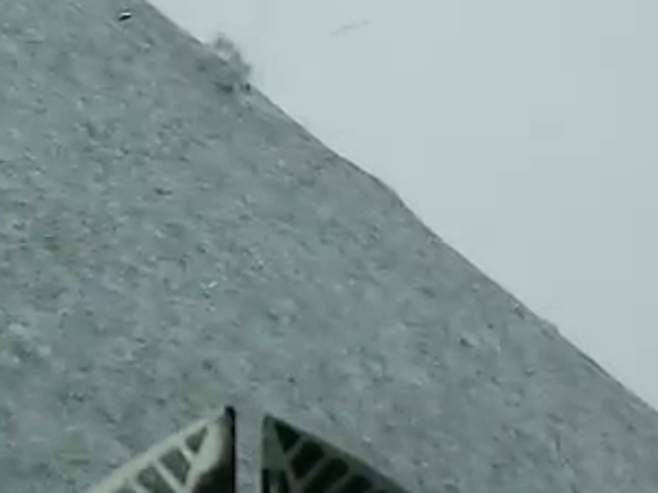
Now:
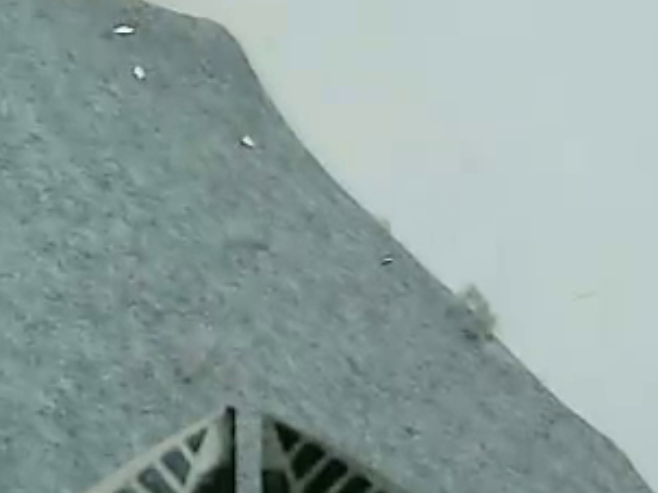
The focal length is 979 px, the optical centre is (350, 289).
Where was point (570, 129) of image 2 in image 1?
out of view
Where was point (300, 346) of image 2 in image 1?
[24, 114]
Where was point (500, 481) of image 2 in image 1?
[263, 232]
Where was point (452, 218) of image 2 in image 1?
out of view
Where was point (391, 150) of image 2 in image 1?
out of view
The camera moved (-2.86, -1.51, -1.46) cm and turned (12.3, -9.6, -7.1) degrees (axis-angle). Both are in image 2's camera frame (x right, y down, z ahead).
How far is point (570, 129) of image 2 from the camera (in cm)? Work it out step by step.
In image 1: out of view, so can't triangulate
Depth by eye ≈ 48.4 cm
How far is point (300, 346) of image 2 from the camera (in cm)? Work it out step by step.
In image 1: (24, 114)
Lens distortion: small
With the camera's turn undone = (24, 114) rotated by (-12.3, 9.6, 7.1) degrees = (212, 302)
Disparity in x = 212 - 300 = -88 px
Pixels from centre = 212 - 350 = -138 px
Depth = (focal length * move right - pixels from centre * move ahead) / disparity = (979 * (-2.86) - (-138) * (-1.46)) / (-88) = (-2799.94 - 201.48) / (-88) = -3001.42 / (-88) = 34.1 cm
